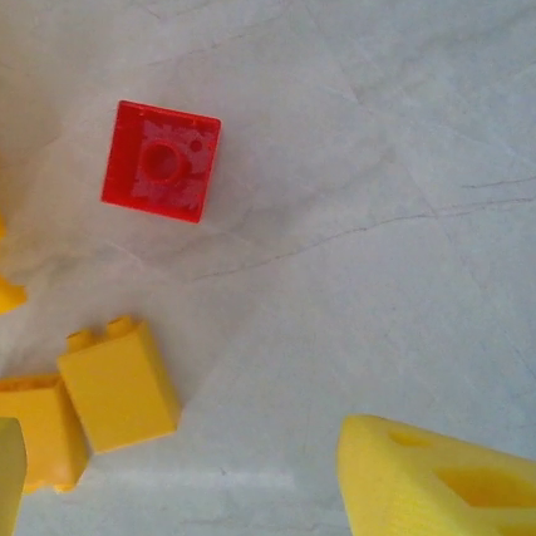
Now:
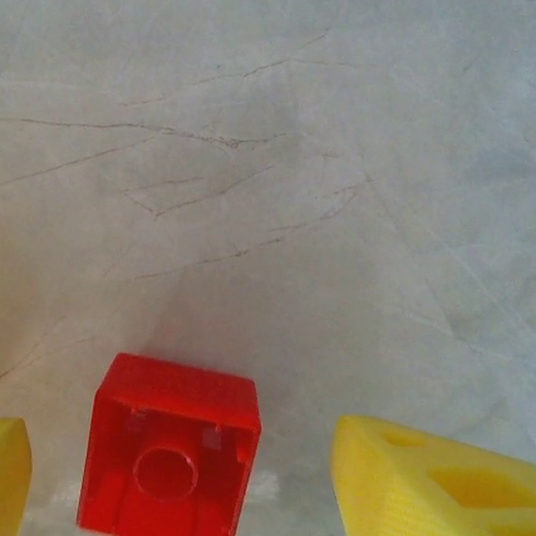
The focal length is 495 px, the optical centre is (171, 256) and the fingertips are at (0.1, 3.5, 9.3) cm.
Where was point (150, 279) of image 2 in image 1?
[155, 65]
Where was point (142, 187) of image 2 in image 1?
[154, 2]
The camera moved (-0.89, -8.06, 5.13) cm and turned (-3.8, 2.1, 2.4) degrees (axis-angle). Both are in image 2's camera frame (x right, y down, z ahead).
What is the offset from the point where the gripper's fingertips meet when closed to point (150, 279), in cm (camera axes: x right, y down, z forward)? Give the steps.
Same point in image 1: (155, 65)
Lens distortion: small
Corrected for the turn = (155, 65) rotated by (3.8, -2.1, -2.4) degrees = (127, 27)
Disparity in y = 27 - 279 = -252 px
Pixels from centre = 27 - 256 = -229 px
Depth = (focal length * move down - pixels from centre * move ahead) / disparity = (495 * (-8.06) - (-229) * 5.13) / (-252) = (-3989.7 - (-1174.77)) / (-252) = -2814.93 / (-252) = 11.2 cm
Right of the camera = (x - centre x) * depth / focal length = (150 - 171) * 11.2 / 495 = -0.5 cm
Down from the camera = (y - centre y) * depth / focal length = (279 - 256) * 11.2 / 495 = 0.5 cm
From the fingertips = (right, down, depth) - fingertips = (-0.5, 0.5, 11.2) - (0.1, 3.5, 9.3) = (-0.6, -3.0, 1.9) cm
Is that point where the fingertips would close? no
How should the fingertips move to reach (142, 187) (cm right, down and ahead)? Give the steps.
Same point in image 1: (154, 2)
Lens distortion: small
Corrected for the turn = (154, 2) rotated by (3.8, -2.1, -2.4) degrees = (123, -40)
Disparity in y = -40 - 187 = -227 px
Pixels from centre = -40 - 256 = -296 px
Depth = (focal length * move down - pixels from centre * move ahead) / disparity = (495 * (-8.06) - (-296) * 5.13) / (-227) = (-3989.7 - (-1518.48)) / (-227) = -2471.22 / (-227) = 10.9 cm
Right of the camera = (x - centre x) * depth / focal length = (142 - 171) * 10.9 / 495 = -0.6 cm
Down from the camera = (y - centre y) * depth / focal length = (187 - 256) * 10.9 / 495 = -1.5 cm
From the fingertips = (right, down, depth) - fingertips = (-0.6, -1.5, 10.9) - (0.1, 3.5, 9.3) = (-0.7, -5.0, 1.6) cm
Is that point where the fingertips would close? no
